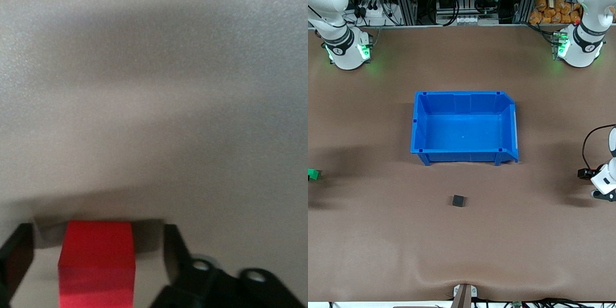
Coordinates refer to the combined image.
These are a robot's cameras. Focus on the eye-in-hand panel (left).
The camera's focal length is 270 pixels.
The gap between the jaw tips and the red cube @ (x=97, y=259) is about 0.037 meters.
